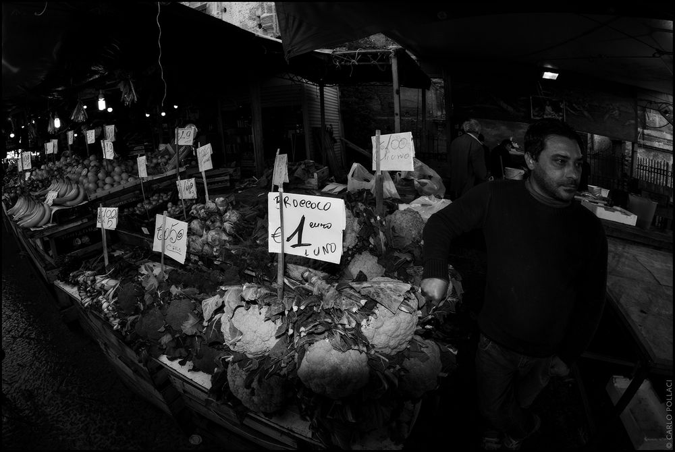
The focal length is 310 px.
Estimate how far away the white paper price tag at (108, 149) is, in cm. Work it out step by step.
Edge pixels: (106, 139), (109, 159)
Physical size ≈ 36.5 cm
Apparent size = √((109 - 106)² + (159 - 139)²) = 20 px
Distance from the camera = focal length × physical size / apparent size = 310 × 36.5 / 20 = 565.8 cm
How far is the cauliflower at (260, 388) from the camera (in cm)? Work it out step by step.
Edge pixels: (227, 379), (286, 398)
Physical size ≈ 35.2 cm
Apparent size = √((286 - 227)² + (398 - 379)²) = 62 px
Distance from the camera = focal length × physical size / apparent size = 310 × 35.2 / 62 = 176.0 cm
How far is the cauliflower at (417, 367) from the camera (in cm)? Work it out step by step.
Edge pixels: (429, 339), (412, 398)
Physical size ≈ 35.6 cm
Apparent size = √((429 - 412)² + (398 - 339)²) = 61 px
Distance from the camera = focal length × physical size / apparent size = 310 × 35.6 / 61 = 180.9 cm
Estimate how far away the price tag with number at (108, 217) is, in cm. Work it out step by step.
Edge pixels: (107, 207), (107, 229)
Physical size ≈ 24.8 cm
Apparent size = 229 - 207 = 22 px
Distance from the camera = focal length × physical size / apparent size = 310 × 24.8 / 22 = 349.5 cm
